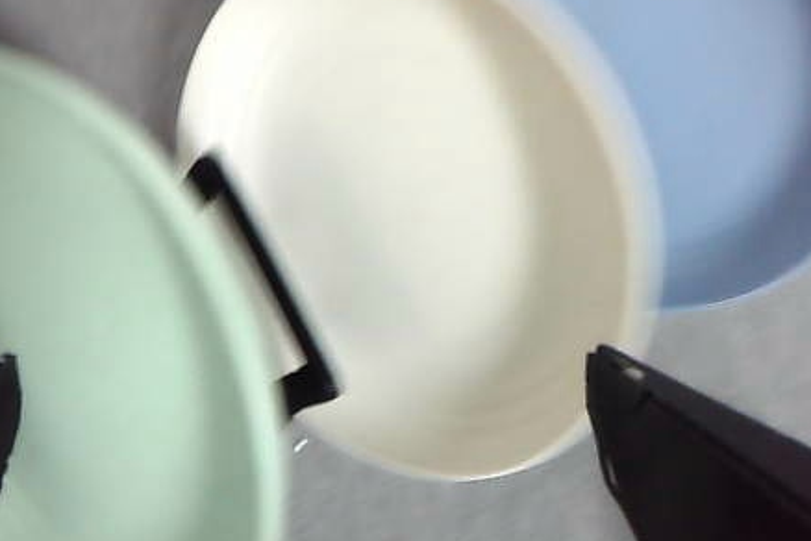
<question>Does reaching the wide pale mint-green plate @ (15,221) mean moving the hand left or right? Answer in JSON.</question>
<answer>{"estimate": "left"}</answer>
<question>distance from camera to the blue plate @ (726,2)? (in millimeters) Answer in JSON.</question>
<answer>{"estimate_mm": 361}</answer>
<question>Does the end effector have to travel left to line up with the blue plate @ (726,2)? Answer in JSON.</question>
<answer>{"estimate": false}</answer>
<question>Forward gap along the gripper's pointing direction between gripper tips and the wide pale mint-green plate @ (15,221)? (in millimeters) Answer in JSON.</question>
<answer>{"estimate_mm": 130}</answer>
